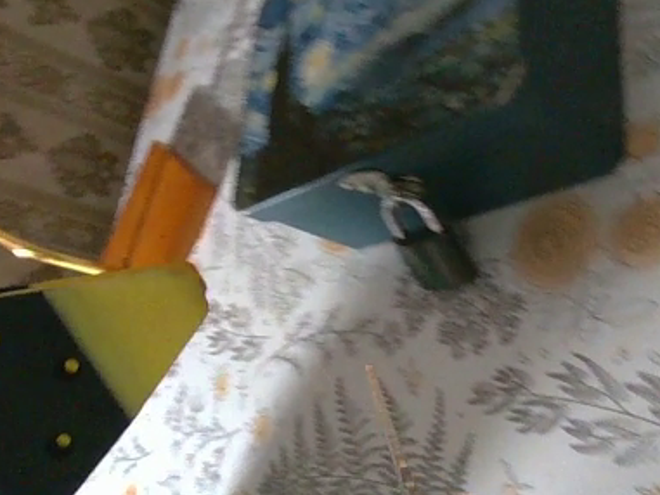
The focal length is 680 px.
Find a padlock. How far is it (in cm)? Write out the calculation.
Position in the image: (439, 260)
Endpoints: (398, 196), (454, 286)
Apparent size = √((454 − 398)² + (286 − 196)²) = 106 px
Real size ≈ 4.7 cm
Depth = focal length × real size ÷ apparent size = 680 × 4.7 ÷ 106 = 30.2 cm
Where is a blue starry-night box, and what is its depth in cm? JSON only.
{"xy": [442, 49], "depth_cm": 24.5}
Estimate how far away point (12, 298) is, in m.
0.15
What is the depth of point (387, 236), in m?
0.35
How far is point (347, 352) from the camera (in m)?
0.36
